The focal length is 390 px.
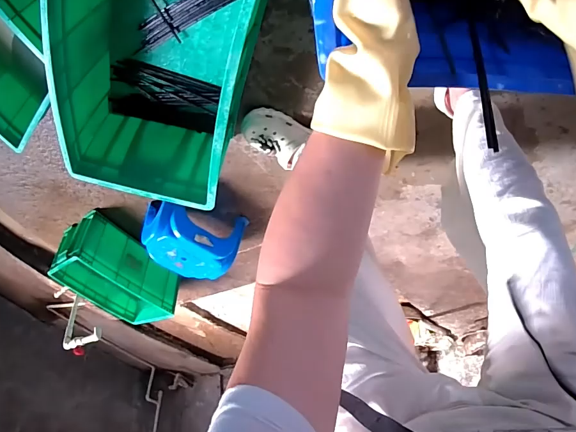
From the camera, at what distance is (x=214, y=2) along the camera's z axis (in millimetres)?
663

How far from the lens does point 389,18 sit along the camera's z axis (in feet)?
0.84

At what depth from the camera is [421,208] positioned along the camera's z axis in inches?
42.42

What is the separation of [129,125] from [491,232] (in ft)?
2.66

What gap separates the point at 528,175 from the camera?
48.5 centimetres

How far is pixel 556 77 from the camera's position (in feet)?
0.95

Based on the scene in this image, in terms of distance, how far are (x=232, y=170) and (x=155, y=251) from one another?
0.38 meters

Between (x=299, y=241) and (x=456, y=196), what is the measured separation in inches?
17.62

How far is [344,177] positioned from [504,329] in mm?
322

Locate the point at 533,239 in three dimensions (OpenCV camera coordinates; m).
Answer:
(0.294, 0.029, 0.410)

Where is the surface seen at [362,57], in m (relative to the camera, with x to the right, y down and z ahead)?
(0.049, -0.115, 0.266)

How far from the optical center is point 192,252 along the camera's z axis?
1.23 metres

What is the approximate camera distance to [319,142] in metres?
0.29

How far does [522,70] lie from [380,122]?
169 mm

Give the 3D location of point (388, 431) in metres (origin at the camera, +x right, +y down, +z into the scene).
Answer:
(0.080, 0.198, 0.313)

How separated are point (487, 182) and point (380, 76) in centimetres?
34.9

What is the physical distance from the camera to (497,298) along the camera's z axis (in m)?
0.45

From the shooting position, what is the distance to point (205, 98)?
845mm
